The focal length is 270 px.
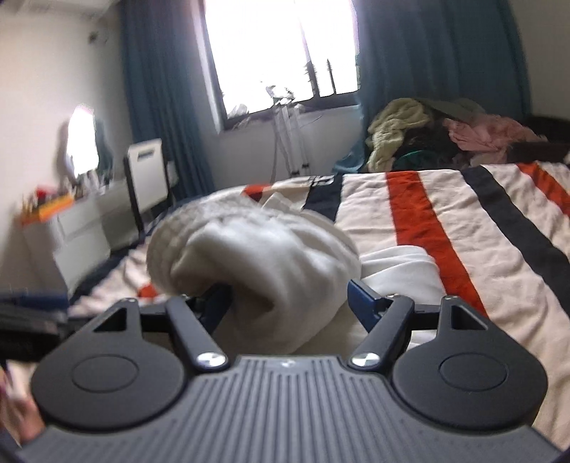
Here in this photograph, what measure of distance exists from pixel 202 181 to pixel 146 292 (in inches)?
66.63

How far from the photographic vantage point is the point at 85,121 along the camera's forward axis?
4.501 ft

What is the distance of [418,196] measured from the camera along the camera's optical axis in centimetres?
55.0

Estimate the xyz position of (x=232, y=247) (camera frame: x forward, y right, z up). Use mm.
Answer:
(123, -28, -12)

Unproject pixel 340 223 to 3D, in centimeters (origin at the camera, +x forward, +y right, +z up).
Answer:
(52.1, 9.9, -0.5)

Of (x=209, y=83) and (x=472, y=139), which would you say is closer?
(x=472, y=139)

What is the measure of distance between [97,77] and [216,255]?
2.270 metres

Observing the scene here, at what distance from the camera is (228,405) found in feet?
0.138

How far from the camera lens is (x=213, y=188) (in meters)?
2.007

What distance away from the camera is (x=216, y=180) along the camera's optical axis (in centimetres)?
201.7

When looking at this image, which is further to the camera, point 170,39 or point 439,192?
point 170,39

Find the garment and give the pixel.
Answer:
[257, 249]

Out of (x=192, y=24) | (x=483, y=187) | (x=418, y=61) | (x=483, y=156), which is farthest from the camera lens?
(x=192, y=24)

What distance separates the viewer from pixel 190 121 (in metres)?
1.808

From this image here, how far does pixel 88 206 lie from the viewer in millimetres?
1068

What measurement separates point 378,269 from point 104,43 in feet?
8.195

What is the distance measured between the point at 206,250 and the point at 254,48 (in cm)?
211.3

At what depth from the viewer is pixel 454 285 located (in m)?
0.271
